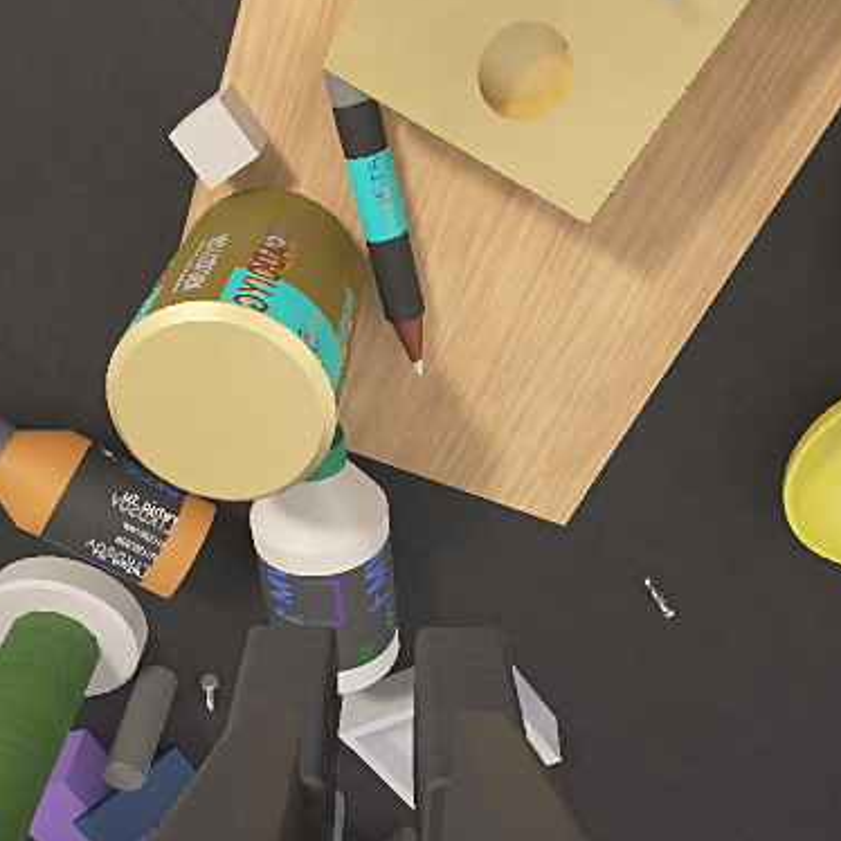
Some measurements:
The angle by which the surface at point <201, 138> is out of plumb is 90 deg.
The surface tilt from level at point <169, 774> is 39 deg.
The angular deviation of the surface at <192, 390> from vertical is 90 deg.
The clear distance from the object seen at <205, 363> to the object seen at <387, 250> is 0.4 centimeters.
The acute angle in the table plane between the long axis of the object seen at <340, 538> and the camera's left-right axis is 87 deg.
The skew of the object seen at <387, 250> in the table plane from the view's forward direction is 15 deg.
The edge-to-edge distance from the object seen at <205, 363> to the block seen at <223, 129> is 0.8 centimeters.
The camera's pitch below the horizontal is 58 deg.
